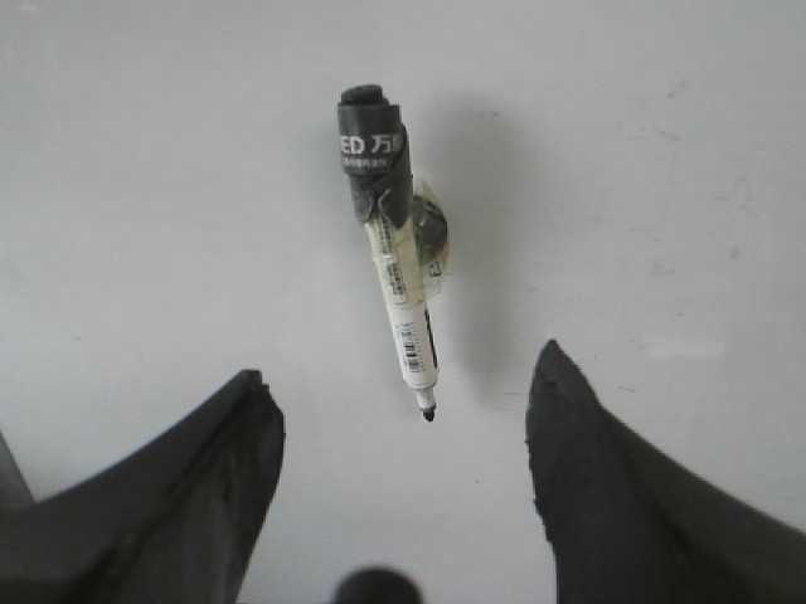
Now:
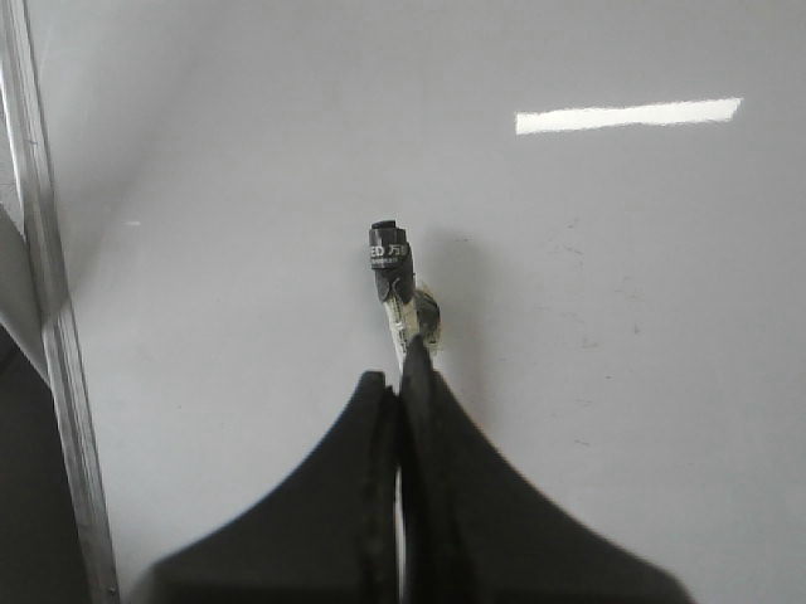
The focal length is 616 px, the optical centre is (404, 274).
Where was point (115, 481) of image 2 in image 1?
[11, 420]
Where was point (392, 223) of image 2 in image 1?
[376, 93]
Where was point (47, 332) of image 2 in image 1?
out of view
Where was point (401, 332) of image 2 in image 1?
[390, 268]
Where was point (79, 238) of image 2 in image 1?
out of view
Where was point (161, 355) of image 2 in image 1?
[37, 273]
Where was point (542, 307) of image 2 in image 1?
[602, 220]
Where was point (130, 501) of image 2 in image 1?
[36, 442]
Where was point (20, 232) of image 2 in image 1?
out of view
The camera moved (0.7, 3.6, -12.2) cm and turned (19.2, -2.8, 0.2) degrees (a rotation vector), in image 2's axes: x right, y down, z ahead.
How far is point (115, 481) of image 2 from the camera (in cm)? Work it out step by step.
In image 1: (11, 420)
Lens distortion: small
With the camera's turn undone = (11, 420) rotated by (-19.2, 2.8, -0.2) degrees = (-2, 659)
Parallax in y = 659 − 481 = 178 px
Pixels from centre = 659 − 274 = 385 px
Depth = (focal length × move down − pixels from centre × move ahead) ÷ parallax = (616 × 3.6 − 385 × (-12.2)) ÷ 178 = (2217.6 − (-4697)) ÷ 178 = 6914.6 ÷ 178 = 38.8 cm
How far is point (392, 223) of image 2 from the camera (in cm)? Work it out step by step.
In image 1: (376, 93)
Lens distortion: small
With the camera's turn undone = (376, 93) rotated by (-19.2, 2.8, -0.2) degrees = (407, 305)
Parallax in y = 305 − 223 = 82 px
Pixels from centre = 305 − 274 = 31 px
Depth = (focal length × move down − pixels from centre × move ahead) ÷ parallax = (616 × 3.6 − 31 × (-12.2)) ÷ 82 = (2217.6 − (-378.2)) ÷ 82 = 2595.8 ÷ 82 = 31.7 cm
